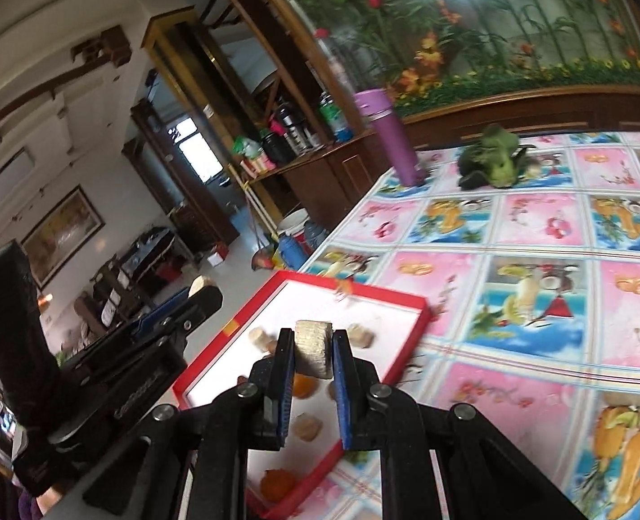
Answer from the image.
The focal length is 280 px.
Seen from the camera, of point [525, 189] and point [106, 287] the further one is point [106, 287].
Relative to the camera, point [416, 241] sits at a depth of 0.4m.
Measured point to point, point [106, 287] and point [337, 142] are 3.0m apart.
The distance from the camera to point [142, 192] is 4.2m.
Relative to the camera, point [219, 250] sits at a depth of 3.3m.
